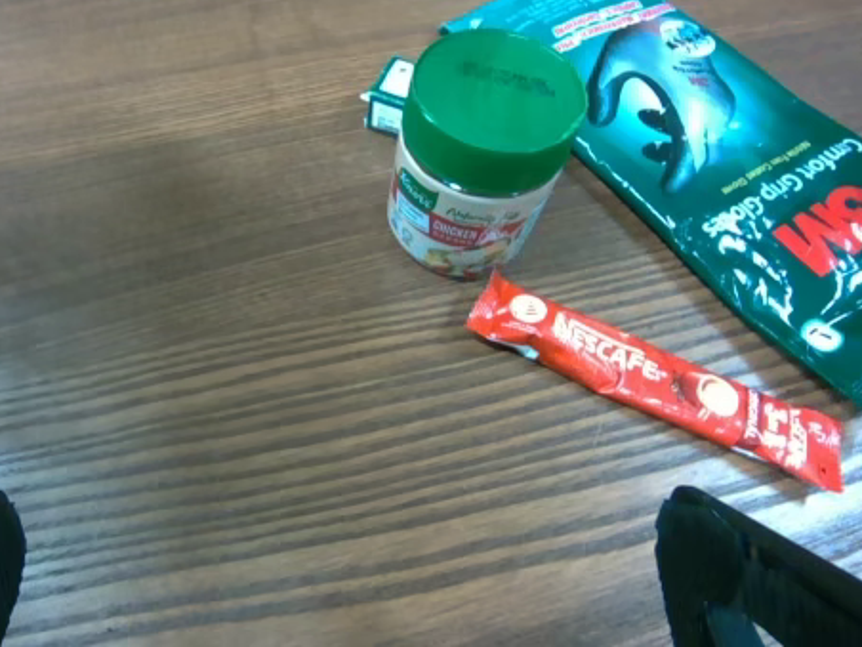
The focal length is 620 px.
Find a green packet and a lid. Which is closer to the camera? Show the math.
Green packet: at (805, 224), depth ≈ 28.8 cm
Lid: at (496, 104), depth ≈ 22.3 cm
Compare the depths: 22.3 < 28.8
Closer: lid
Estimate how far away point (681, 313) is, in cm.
27.7
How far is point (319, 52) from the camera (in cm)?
35.5
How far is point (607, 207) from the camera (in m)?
0.305
